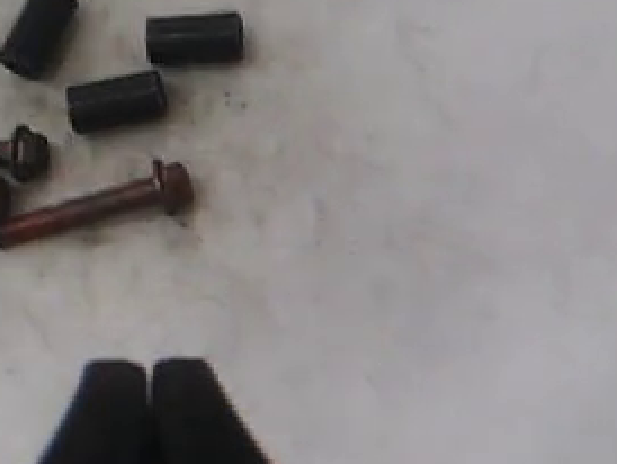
[request] In this image, is the surface at (582,242) over 6in away from the camera?
[reply] yep
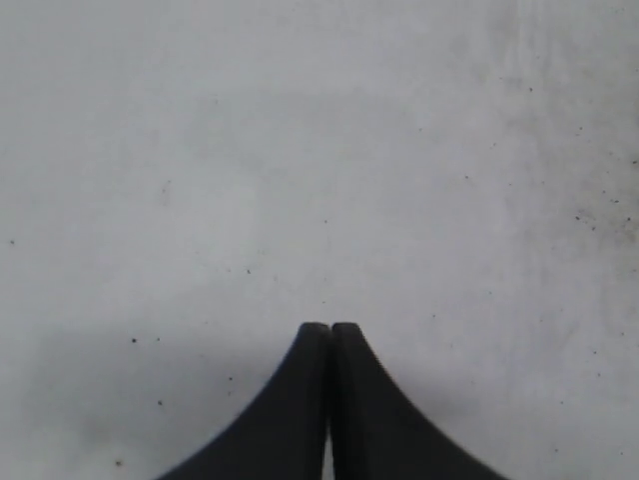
[request] In this image, is the surface at (514,279) over 6in away from the camera?
[reply] yep
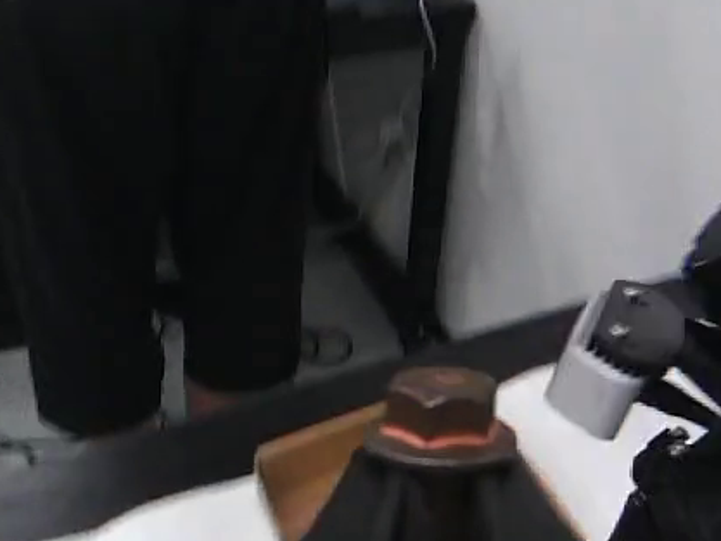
[request] In this image, is the surface at (500,220) over 30in away from the camera?
[reply] yep
